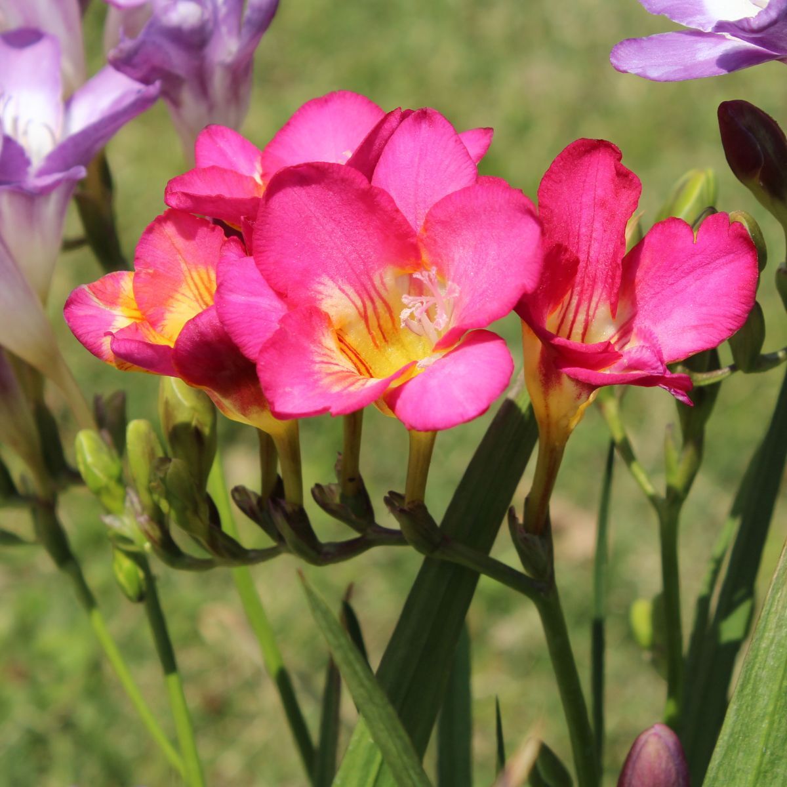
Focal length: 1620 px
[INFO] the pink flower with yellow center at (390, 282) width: 44 mm
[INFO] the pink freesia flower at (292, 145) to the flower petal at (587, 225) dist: 53 mm
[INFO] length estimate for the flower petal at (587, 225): 28 mm
